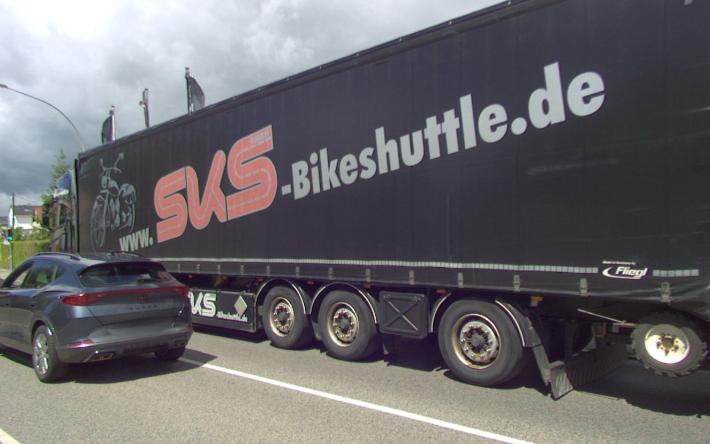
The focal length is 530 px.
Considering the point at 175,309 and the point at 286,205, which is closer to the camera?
the point at 175,309

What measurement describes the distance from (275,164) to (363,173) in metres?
1.74

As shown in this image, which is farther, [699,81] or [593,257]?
[593,257]

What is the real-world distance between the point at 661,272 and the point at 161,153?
341 inches

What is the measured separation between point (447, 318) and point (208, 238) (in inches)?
186

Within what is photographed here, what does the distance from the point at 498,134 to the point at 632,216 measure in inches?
58.6

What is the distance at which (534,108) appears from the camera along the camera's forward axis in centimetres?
550

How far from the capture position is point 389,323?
665 cm

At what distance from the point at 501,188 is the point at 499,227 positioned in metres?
0.40

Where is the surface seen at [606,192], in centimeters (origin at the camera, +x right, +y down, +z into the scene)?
(225, -26, 503)

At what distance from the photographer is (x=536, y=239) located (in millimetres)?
5445

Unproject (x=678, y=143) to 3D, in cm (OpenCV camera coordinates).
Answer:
(264, -62, 463)

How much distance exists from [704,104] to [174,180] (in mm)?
8361

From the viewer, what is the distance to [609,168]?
5.00 metres

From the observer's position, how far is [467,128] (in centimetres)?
594

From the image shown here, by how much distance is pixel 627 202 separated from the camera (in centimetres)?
490

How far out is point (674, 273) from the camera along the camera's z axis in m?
4.64

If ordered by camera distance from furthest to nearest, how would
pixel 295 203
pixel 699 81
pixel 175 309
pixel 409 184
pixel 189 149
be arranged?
pixel 189 149
pixel 295 203
pixel 409 184
pixel 175 309
pixel 699 81

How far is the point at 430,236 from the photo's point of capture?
20.6ft

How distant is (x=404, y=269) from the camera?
6488mm

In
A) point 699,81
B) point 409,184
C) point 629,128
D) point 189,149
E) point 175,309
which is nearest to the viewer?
point 699,81

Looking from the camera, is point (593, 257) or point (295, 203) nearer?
point (593, 257)

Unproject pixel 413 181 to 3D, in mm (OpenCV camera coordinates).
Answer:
(685, -469, 6498)
